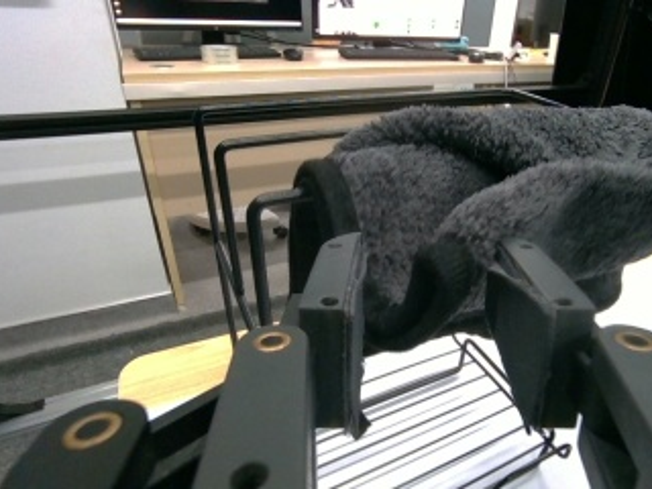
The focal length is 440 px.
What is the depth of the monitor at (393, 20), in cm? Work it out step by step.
Real size ≈ 59.9 cm
Edges: (314, 20), (461, 20)
Apparent size = 461 - 314 = 147 px
Distance from the camera = focal length · real size / apparent size = 440 · 59.9 / 147 = 179.3 cm
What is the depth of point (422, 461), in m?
0.348
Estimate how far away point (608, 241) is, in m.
0.132
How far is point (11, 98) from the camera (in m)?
1.012
